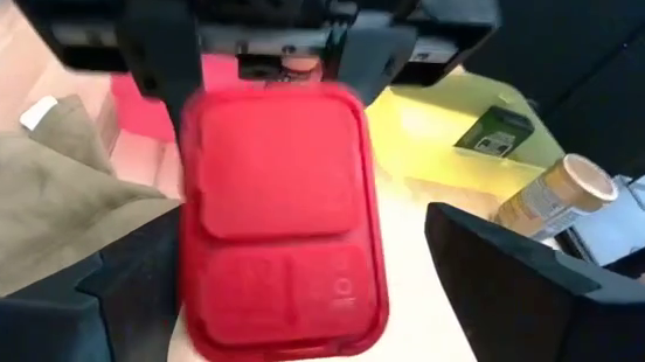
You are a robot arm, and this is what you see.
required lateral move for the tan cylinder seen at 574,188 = Right
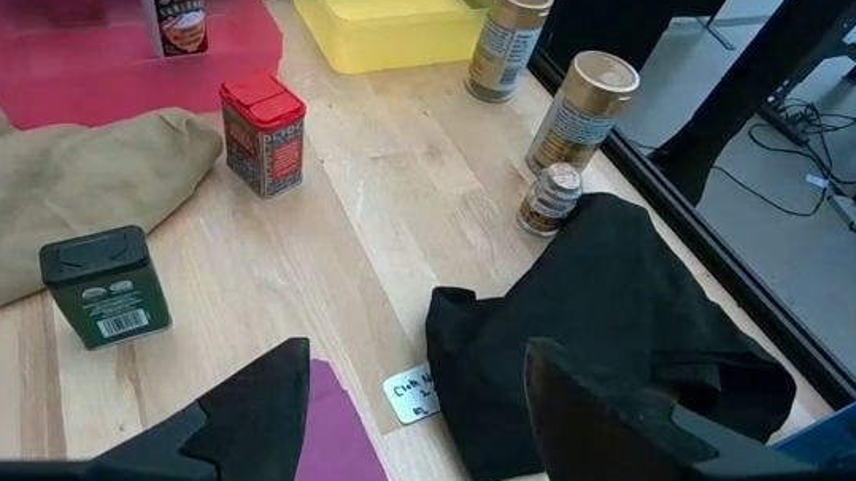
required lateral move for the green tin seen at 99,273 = Left
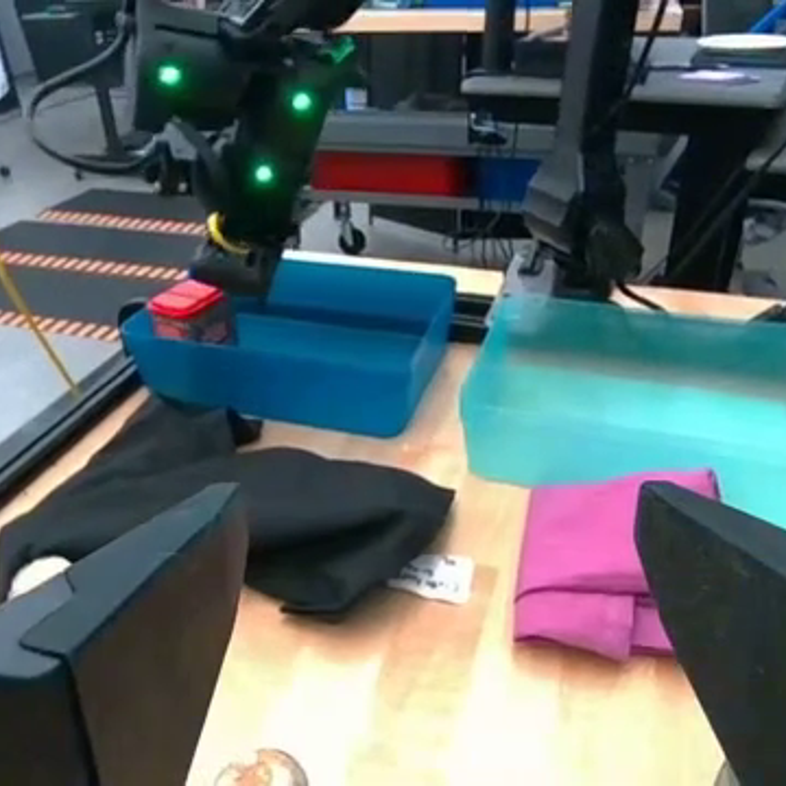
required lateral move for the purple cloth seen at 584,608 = Right
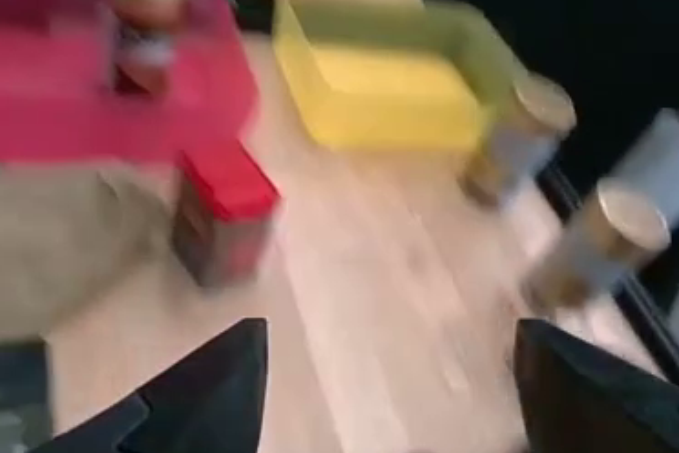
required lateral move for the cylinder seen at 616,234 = Right
